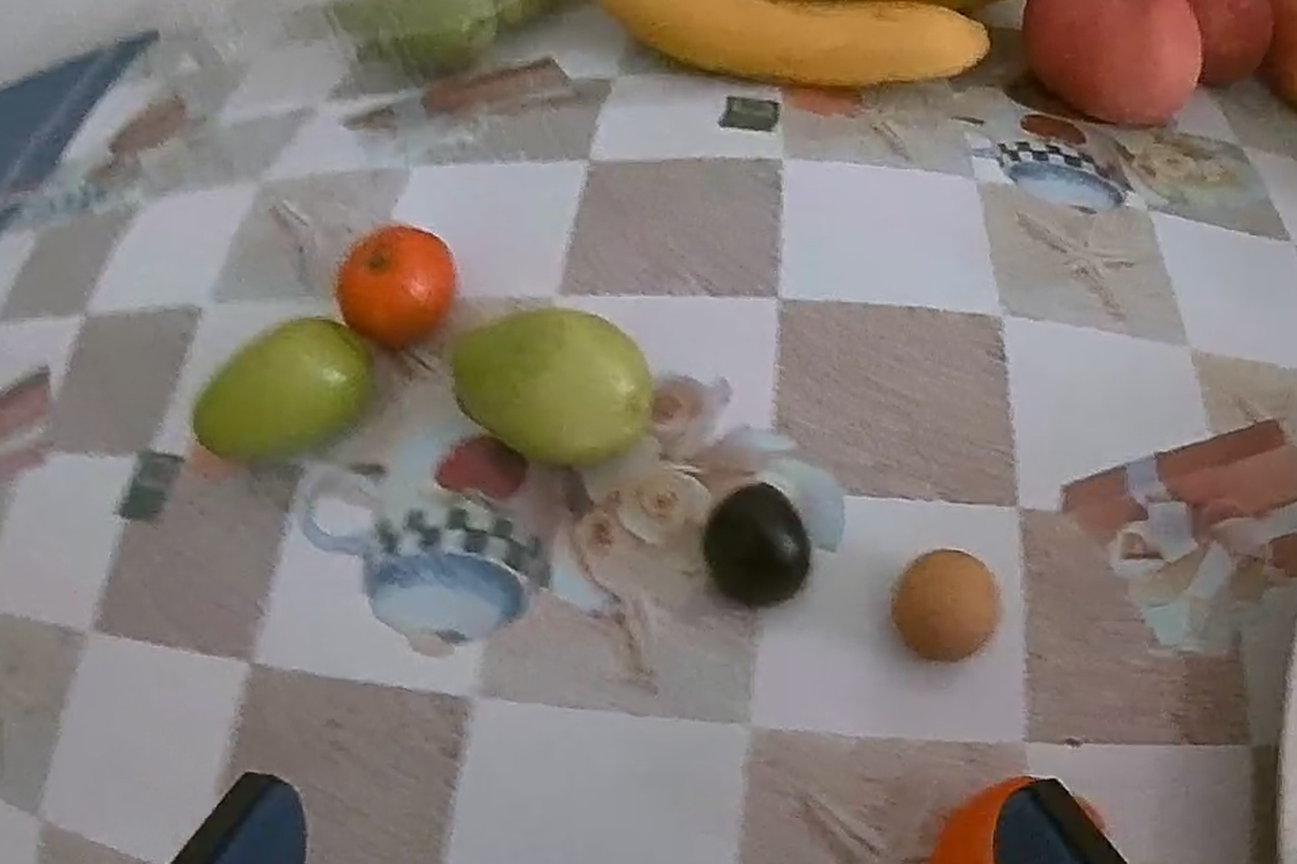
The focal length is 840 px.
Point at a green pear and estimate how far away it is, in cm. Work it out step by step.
Pixel: (557, 386)
Edges: (455, 387), (651, 387)
Size in pixels = 651 − 455 = 196 px
True size ≈ 5.0 cm
Distance = focal length × true size ÷ size in pixels = 840 × 5.0 ÷ 196 = 21.4 cm
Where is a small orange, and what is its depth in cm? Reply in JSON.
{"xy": [398, 276], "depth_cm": 22.7}
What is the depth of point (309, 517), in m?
0.228
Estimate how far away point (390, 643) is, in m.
0.208
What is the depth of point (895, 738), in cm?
18.5
